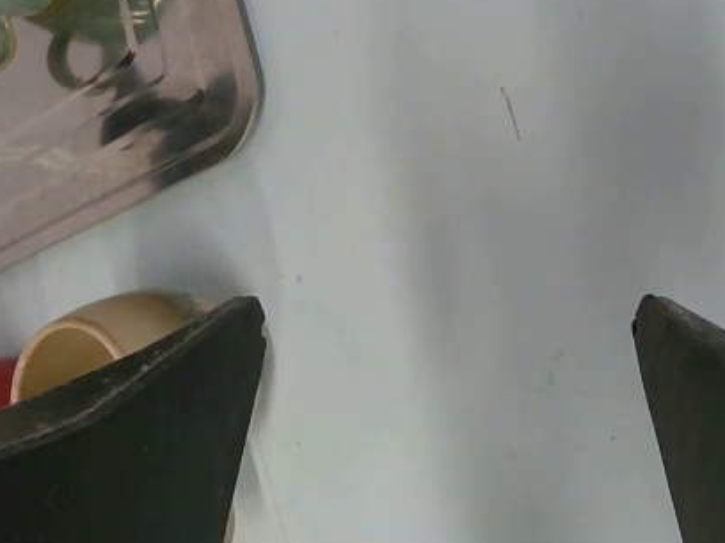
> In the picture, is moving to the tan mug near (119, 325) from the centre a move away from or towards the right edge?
away from
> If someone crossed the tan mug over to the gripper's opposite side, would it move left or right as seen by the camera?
right
